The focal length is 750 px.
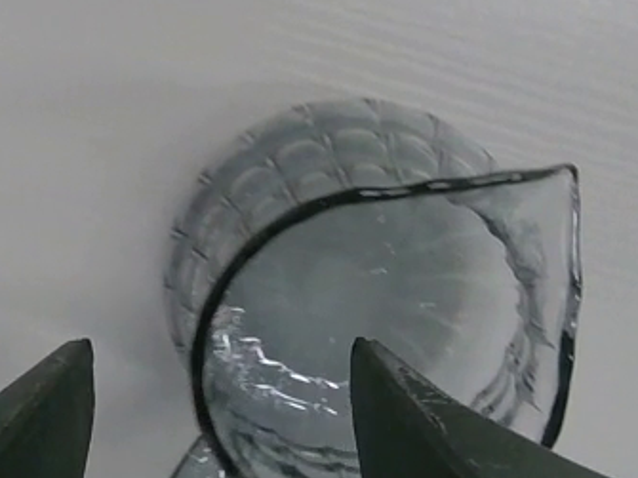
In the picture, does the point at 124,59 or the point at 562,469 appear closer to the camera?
the point at 562,469

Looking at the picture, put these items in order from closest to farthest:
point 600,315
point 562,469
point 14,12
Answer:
1. point 562,469
2. point 14,12
3. point 600,315

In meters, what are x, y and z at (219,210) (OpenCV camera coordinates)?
(-0.032, -0.009, 0.237)

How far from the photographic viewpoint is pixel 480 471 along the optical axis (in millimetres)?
83

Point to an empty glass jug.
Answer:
(376, 298)

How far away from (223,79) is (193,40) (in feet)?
0.049

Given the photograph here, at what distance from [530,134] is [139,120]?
4.74 inches

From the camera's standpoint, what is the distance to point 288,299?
23.9cm

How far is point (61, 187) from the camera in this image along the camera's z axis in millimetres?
234

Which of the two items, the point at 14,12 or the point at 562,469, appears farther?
the point at 14,12

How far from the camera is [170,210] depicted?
23.6cm

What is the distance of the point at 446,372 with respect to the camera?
248 millimetres

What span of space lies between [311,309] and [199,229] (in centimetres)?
4.4

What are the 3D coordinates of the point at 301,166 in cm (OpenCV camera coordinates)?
(-0.6, -2.2, 23.4)

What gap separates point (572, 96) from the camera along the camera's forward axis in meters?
0.235

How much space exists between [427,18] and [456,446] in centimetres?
16.6

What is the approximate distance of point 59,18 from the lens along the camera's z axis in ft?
0.737

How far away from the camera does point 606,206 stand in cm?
24.2
